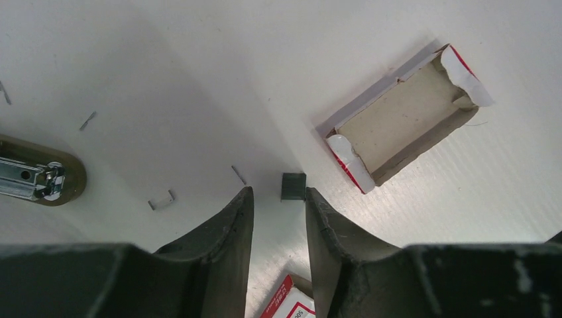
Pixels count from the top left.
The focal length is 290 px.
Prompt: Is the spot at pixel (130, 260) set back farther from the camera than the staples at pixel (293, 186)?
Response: no

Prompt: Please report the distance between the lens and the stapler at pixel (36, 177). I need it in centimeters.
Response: 13.2

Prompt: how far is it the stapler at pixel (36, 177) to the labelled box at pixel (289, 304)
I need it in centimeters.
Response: 13.7

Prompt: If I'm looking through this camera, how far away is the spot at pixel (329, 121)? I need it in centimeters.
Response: 15.1

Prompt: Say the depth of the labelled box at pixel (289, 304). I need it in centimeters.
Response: 14.7

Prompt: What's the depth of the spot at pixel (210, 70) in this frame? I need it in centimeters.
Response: 14.4

